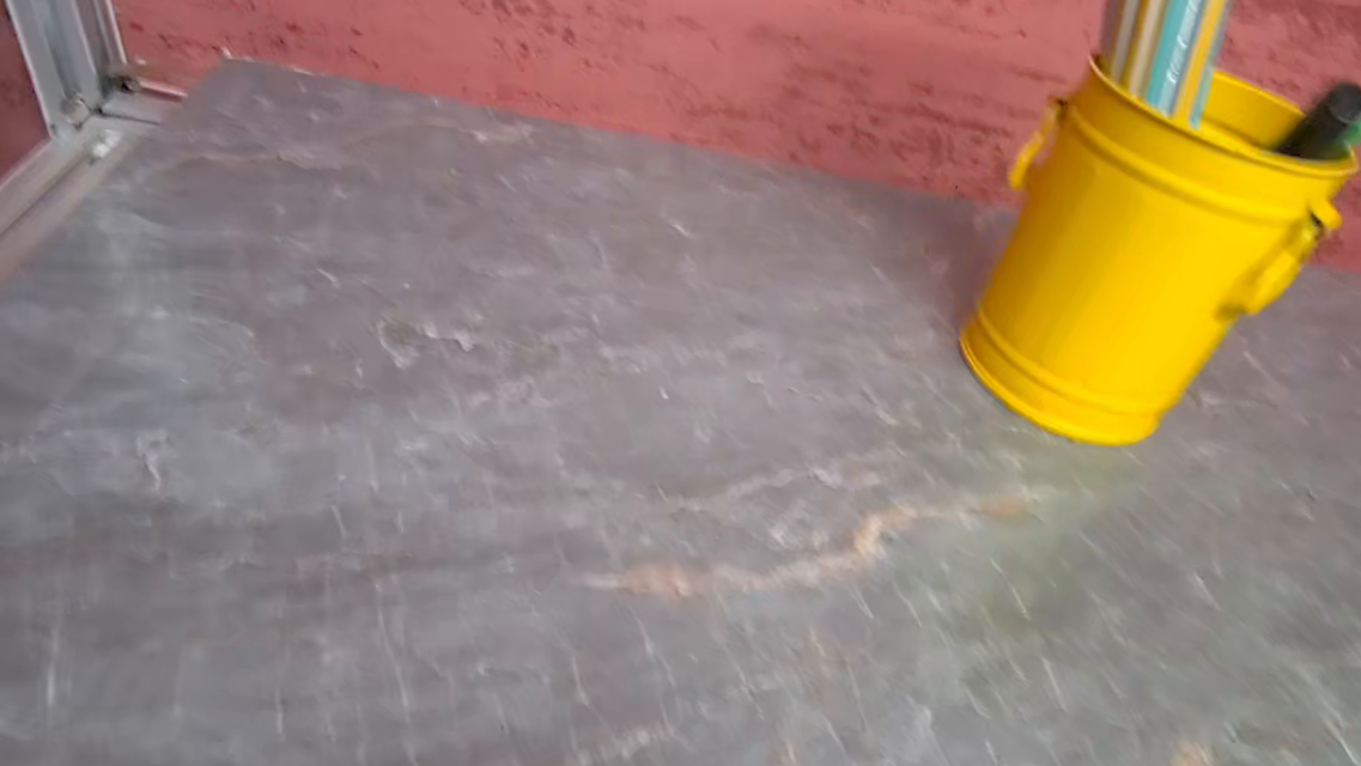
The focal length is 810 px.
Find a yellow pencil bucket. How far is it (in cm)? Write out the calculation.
Location: (1170, 230)
Endpoints: (1024, 148), (1232, 322)
Span in pixels = sqrt((1232 - 1024)^2 + (322 - 148)^2) = 271 px
Actual span: about 10.1 cm
Distance from the camera = focal length * actual span / span in pixels = 810 * 10.1 / 271 = 30.2 cm
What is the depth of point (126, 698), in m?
0.193
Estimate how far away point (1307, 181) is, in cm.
26.7
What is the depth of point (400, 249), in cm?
34.0
